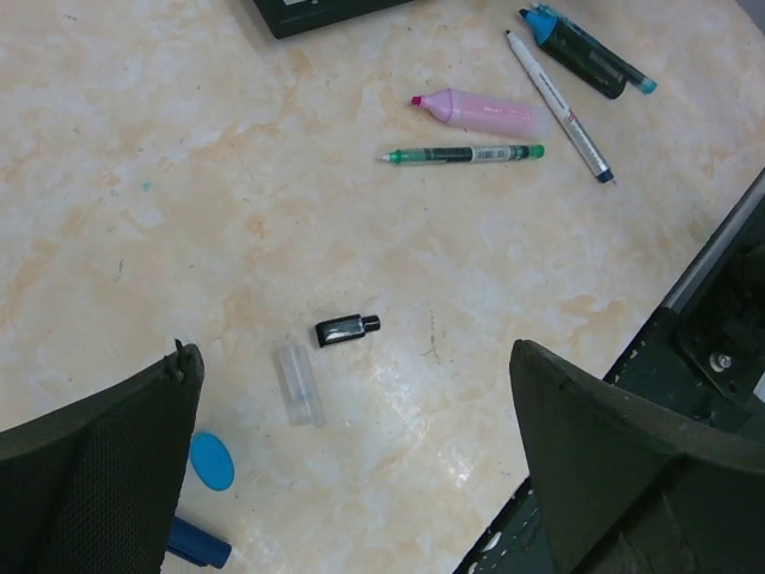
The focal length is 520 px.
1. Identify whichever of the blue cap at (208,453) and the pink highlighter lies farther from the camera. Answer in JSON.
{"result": "pink highlighter"}
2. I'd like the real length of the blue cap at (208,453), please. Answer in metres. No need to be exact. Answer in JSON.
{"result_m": 0.03}
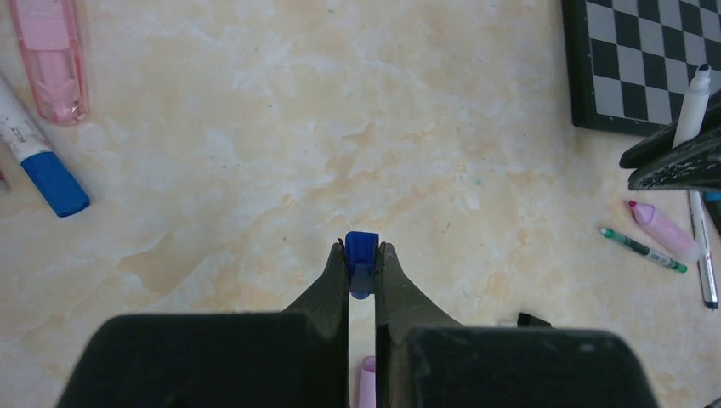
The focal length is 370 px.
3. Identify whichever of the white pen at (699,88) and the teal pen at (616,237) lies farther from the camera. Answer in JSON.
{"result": "teal pen"}
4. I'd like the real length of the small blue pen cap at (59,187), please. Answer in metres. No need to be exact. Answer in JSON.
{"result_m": 0.03}
